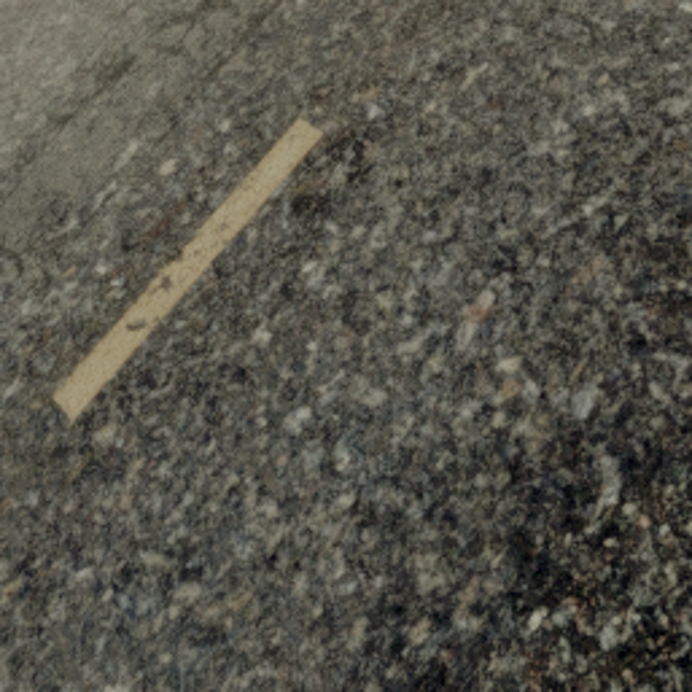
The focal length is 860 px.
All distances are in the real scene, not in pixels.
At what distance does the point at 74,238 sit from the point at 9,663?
1.68 meters

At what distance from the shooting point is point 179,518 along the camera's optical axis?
333cm

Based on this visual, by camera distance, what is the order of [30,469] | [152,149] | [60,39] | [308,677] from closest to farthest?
[308,677]
[30,469]
[152,149]
[60,39]

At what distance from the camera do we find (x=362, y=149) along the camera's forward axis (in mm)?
3564

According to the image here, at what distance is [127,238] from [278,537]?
155cm

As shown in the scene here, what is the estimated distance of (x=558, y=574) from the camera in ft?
8.88

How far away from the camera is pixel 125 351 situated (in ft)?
12.2

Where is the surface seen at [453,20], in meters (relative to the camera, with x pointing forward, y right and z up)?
(3.60, 0.47, 1.44)

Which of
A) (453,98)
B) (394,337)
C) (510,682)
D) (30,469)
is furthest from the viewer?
(30,469)

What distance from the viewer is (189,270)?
3720mm

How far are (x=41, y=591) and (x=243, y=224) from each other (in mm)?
1478

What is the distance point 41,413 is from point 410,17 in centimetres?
224

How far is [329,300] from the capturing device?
337cm

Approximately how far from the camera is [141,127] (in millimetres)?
4200

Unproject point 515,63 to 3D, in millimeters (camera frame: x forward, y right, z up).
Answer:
(3380, 702, 1175)

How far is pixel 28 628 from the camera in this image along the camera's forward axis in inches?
136

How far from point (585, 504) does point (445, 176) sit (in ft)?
4.42

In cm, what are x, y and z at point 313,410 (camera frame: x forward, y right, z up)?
(324, -9, -20)

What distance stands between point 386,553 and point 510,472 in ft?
1.54

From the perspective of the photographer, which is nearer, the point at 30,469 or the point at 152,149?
the point at 30,469

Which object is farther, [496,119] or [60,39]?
[60,39]

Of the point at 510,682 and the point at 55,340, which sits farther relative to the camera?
the point at 55,340

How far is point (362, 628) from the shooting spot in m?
2.92
